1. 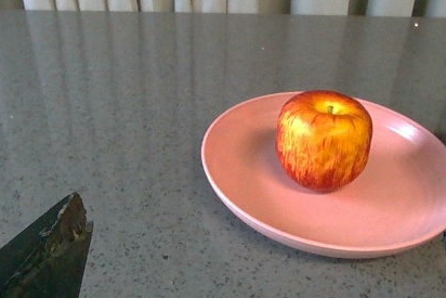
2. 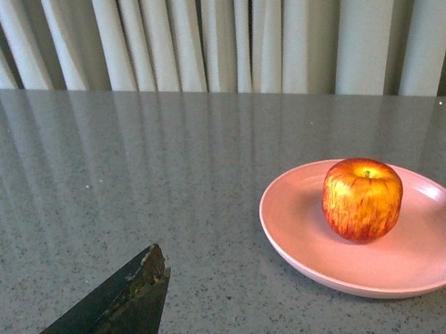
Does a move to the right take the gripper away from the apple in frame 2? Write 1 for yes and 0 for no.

0

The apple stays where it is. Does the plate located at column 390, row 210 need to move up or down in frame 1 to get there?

Up

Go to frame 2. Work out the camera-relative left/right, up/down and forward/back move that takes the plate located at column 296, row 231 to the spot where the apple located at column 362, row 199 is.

Right 51 mm / up 33 mm / back 43 mm

